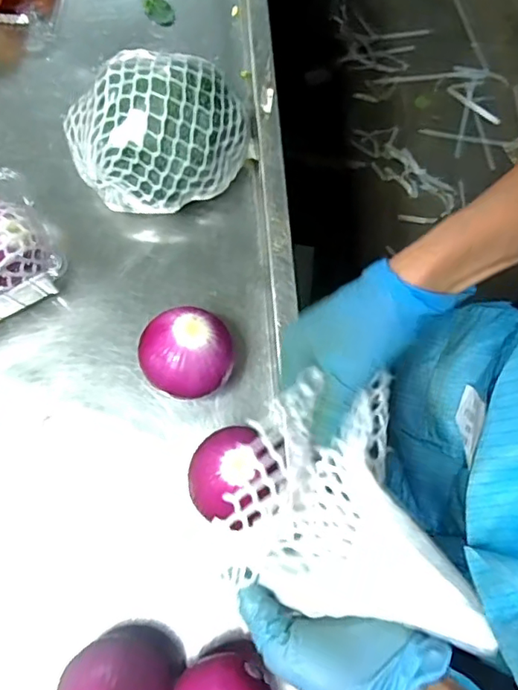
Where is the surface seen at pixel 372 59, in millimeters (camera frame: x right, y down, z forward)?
(287, -728, 1418)

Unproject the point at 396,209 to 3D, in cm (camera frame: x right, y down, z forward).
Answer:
(32.9, -32.9, 136.5)

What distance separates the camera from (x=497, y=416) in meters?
0.260

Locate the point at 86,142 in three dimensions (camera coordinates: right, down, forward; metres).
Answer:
(-0.140, -0.164, 0.442)

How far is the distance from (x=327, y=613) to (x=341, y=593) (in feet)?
0.043

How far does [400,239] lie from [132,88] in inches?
41.16

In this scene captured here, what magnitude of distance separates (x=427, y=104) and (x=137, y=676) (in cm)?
141.2

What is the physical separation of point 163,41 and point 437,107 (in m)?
1.067

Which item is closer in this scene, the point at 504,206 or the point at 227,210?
the point at 504,206

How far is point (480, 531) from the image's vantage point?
0.900ft

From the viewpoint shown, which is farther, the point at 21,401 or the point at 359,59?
the point at 359,59

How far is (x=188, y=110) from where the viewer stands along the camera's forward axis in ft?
1.408

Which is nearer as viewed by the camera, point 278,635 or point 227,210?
point 278,635

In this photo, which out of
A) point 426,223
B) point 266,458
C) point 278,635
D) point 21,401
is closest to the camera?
point 278,635

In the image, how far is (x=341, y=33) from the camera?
4.594 feet

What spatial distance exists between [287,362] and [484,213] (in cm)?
14.8

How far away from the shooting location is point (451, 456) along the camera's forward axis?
55.2 centimetres

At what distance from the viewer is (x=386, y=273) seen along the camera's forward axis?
13.52 inches

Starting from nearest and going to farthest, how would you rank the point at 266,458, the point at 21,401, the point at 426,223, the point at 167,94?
the point at 266,458 < the point at 167,94 < the point at 21,401 < the point at 426,223

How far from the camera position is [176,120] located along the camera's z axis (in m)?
0.427

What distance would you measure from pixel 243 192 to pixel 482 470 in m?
0.343

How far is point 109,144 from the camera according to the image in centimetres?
43.0

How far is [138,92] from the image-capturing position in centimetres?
42.0
